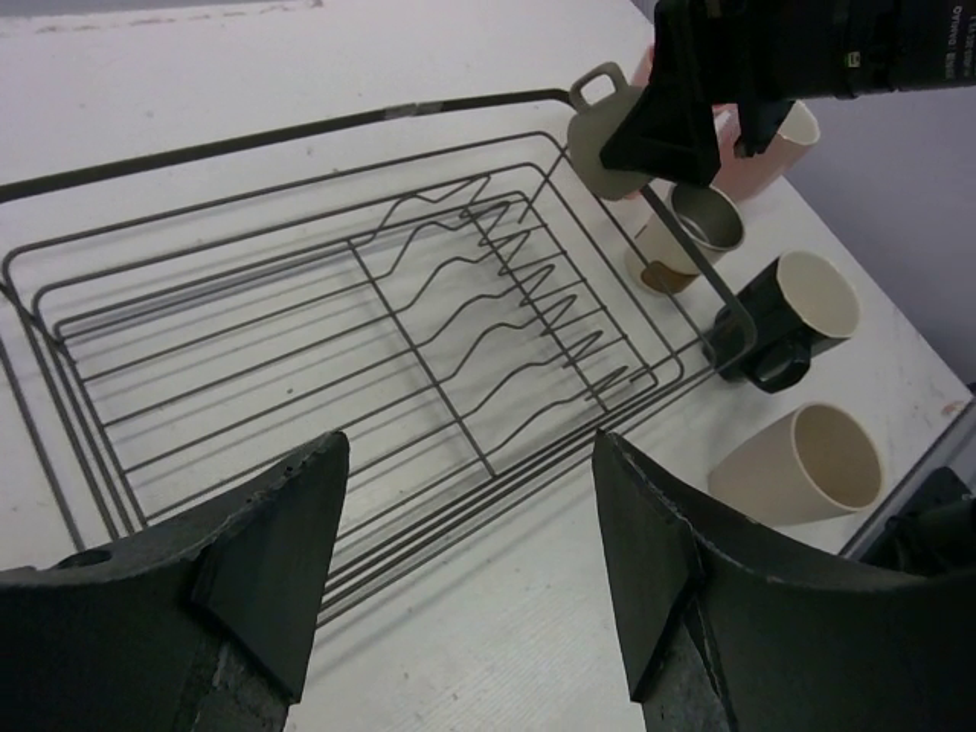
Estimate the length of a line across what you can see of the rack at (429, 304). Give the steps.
Actual size ~ 45.3 cm
Edge pixels: (29, 430), (728, 291)
Size in the image = sqrt((728 - 29)**2 + (430 - 291)**2) = 713 px
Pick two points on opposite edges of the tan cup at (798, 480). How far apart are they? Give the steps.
Actual size ~ 7.1 cm
Edge pixels: (767, 428), (822, 519)
Size in the image = sqrt((822 - 767)**2 + (519 - 428)**2) = 106 px
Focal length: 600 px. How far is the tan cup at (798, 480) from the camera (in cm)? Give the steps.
Distance from the camera = focal length * actual size / size in the image = 600 * 7.1 / 106 = 40.2 cm
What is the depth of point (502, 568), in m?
0.40
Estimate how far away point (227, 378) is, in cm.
38.4
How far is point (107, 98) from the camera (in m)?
0.45
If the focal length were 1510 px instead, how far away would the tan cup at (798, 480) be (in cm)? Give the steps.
Distance from the camera = focal length * actual size / size in the image = 1510 * 7.1 / 106 = 101.1 cm
